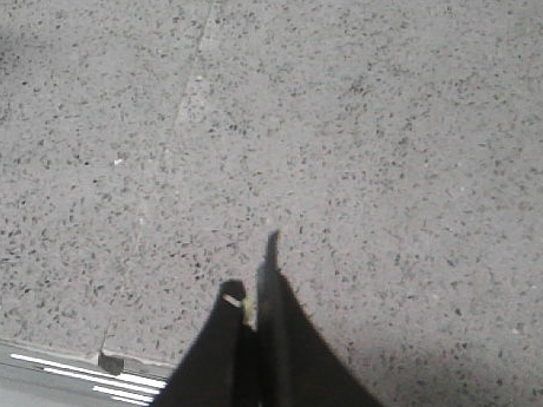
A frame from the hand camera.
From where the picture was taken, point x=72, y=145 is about 272 millimetres away.
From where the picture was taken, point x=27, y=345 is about 236 millimetres away.
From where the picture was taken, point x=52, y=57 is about 294 millimetres away.
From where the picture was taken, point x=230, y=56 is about 293 millimetres away.
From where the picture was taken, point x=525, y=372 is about 232 millimetres away.
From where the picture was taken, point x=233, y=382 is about 79 millimetres away.
